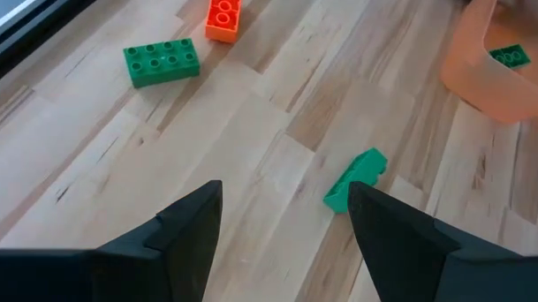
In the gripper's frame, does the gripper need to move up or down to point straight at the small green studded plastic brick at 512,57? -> Up.
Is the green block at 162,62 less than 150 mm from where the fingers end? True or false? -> False.
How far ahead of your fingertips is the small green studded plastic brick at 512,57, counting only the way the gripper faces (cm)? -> 30.0 cm.
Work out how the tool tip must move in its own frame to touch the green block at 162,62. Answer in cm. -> Left: 10.6 cm / up: 3.8 cm / forward: 18.3 cm.
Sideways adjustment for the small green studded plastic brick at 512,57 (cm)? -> Right: 32.1 cm.
